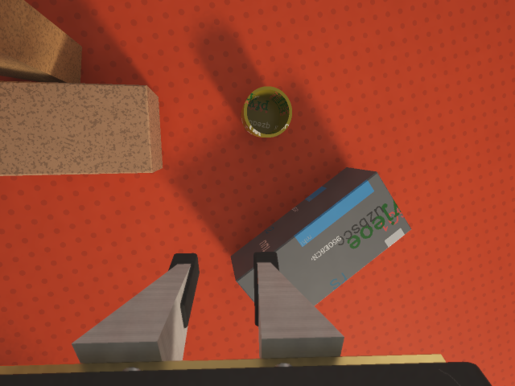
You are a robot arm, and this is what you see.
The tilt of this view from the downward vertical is 14 deg.
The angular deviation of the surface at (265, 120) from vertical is 90 deg.
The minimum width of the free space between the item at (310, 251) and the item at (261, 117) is 2.2 inches.
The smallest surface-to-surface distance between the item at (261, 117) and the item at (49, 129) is 2.1 inches.
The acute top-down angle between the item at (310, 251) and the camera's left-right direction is 36 deg.
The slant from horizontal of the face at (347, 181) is 90 deg.
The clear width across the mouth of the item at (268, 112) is 1.1 inches.
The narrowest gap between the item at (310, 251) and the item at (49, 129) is 3.3 inches.
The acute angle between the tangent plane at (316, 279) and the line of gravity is 90 deg.
